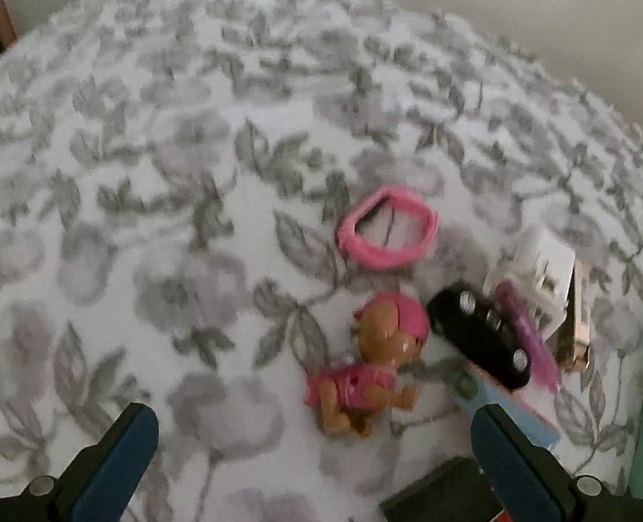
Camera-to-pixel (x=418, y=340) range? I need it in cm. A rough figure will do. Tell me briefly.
The camera is 18 centimetres from pixel (x=418, y=340).
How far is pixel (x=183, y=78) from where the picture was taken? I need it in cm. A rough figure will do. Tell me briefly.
I'd estimate 30 centimetres.
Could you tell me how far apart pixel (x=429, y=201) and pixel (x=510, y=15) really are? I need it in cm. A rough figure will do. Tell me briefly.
I'd say 37 centimetres.
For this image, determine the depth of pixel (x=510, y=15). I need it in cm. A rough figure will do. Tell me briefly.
Roughly 38 centimetres.
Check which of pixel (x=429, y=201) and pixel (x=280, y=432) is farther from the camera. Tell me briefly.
The more distant is pixel (x=429, y=201).
